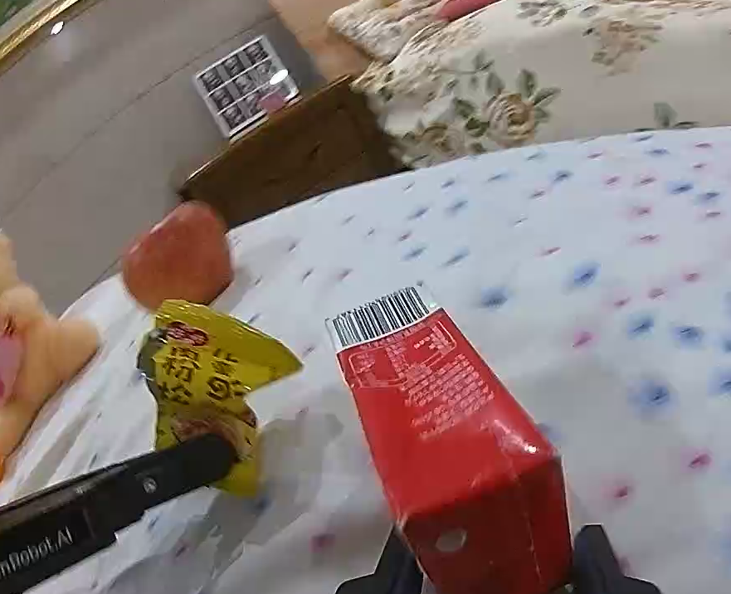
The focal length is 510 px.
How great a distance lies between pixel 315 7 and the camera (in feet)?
4.771

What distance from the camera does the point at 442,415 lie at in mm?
99

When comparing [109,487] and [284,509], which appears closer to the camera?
[109,487]

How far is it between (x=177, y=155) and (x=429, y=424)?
64.86 inches

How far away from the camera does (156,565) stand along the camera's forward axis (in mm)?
187

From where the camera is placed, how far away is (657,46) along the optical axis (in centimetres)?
65.5

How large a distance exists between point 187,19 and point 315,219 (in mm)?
1449

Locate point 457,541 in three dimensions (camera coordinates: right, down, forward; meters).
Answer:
(0.016, 0.044, 0.083)

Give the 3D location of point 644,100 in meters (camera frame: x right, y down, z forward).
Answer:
(0.425, -0.347, 0.709)

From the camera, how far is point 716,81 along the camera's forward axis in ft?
1.913

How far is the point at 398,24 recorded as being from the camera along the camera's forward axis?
141.3cm

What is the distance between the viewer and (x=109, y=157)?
144.0 centimetres

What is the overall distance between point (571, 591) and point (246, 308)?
27.7 centimetres

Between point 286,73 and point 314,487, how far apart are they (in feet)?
4.855

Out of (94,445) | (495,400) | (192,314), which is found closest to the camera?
(495,400)

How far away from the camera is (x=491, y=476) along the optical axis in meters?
0.081

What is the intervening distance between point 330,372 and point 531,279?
9.5cm

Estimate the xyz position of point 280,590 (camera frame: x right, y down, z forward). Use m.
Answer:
(-0.032, 0.091, 0.144)

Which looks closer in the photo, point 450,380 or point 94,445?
point 450,380

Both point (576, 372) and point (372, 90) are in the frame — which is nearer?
point (576, 372)

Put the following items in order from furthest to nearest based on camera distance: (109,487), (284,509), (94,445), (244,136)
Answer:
(244,136)
(94,445)
(284,509)
(109,487)

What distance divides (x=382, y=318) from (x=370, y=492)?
0.192 feet

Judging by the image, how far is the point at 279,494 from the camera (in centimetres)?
18.0
